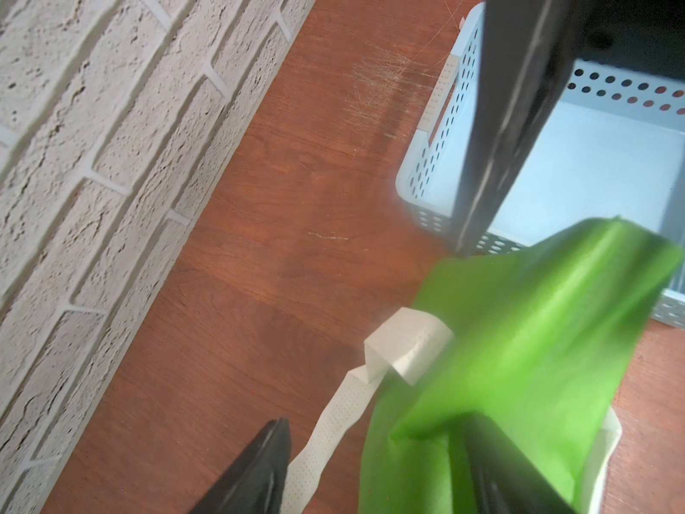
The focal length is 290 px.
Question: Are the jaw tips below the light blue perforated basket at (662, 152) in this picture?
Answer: Yes.

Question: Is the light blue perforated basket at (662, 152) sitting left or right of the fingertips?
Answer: Right, no doubt.

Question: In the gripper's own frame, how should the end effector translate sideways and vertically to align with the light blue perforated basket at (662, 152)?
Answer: Move 299 mm right and 50 mm up.

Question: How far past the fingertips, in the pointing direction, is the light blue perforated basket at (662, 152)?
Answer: About 260 mm, forward only.

